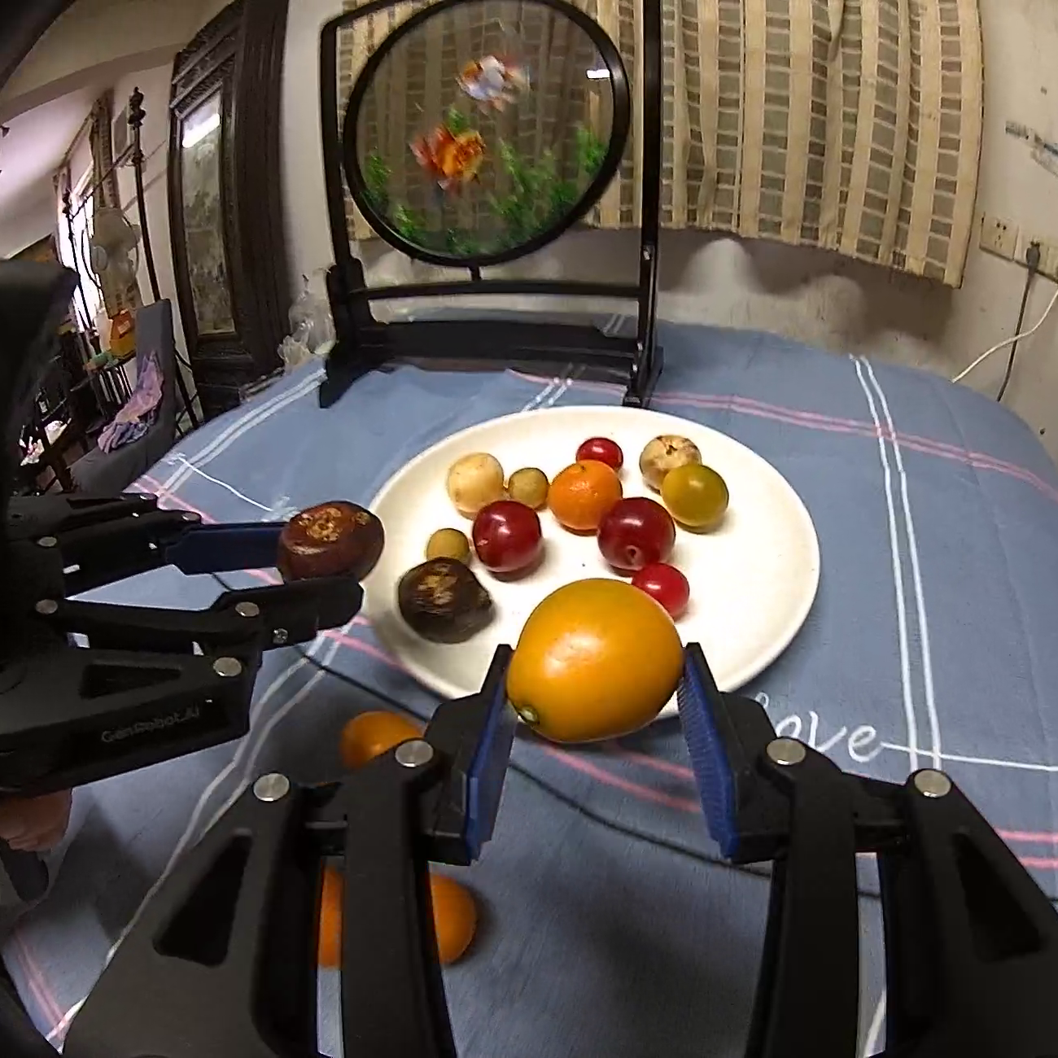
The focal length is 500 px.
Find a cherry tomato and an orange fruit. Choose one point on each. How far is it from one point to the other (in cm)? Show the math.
Cherry tomato: pixel (601, 449), depth ≈ 32.6 cm
Orange fruit: pixel (597, 655), depth ≈ 10.4 cm
Gap across the image ≈ 8.0 cm
Depth gap = 32.6 - 10.4 = 22.2 cm
Total distance = √(gap across the image² + depth gap²) = √(8.0² + 22.2²) = 23.6 cm
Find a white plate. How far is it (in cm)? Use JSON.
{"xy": [751, 570], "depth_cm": 26.8}
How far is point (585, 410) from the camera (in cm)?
36.5
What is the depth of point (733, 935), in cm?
13.3
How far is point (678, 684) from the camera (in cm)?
11.6
